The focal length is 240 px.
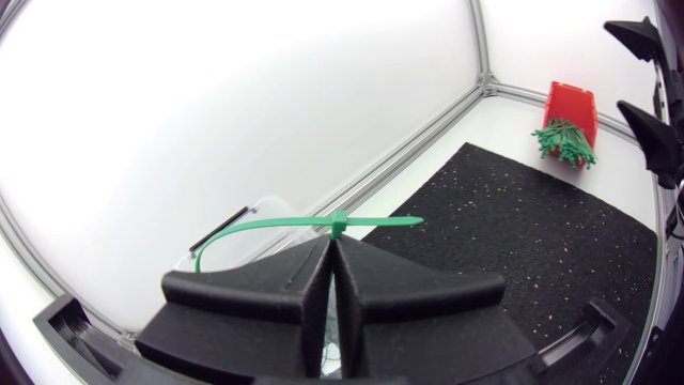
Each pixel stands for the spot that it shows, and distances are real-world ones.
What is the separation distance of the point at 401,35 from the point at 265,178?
0.439 metres

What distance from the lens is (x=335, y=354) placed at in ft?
0.892

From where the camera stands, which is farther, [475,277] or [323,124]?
[323,124]

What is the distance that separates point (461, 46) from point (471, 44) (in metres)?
0.084

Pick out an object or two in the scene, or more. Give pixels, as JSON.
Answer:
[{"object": "red box", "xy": [573, 105]}]

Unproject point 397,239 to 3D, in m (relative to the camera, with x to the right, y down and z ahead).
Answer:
(0.115, 0.115, 0.407)

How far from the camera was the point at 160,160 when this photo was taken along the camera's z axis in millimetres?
319

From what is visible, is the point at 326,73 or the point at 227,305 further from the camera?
the point at 326,73

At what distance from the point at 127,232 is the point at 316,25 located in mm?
510

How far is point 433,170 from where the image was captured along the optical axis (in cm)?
52.6

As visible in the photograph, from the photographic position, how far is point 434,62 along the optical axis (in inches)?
22.52

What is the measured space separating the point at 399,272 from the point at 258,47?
0.397 m

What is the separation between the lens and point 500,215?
1.159ft

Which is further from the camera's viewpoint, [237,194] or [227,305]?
[237,194]

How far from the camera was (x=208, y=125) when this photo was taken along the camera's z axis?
13.71 inches

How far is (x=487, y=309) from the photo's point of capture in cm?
3.7

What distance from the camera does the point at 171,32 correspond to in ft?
0.849

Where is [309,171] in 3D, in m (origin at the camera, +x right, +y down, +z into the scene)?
(-0.045, -0.005, 0.483)
